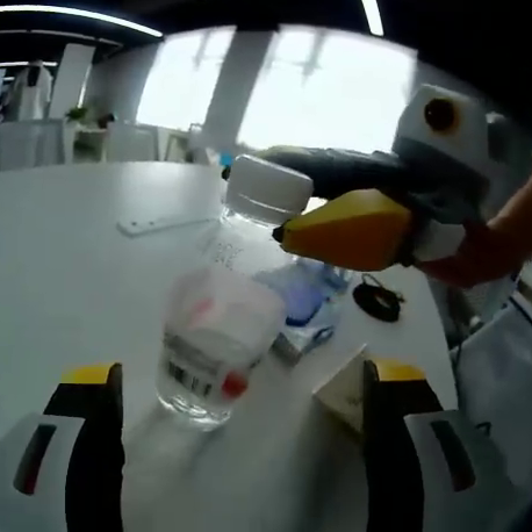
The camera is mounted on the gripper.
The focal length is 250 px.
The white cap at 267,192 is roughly 2.0 cm across.
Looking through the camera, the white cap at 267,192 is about 8.2 cm away.
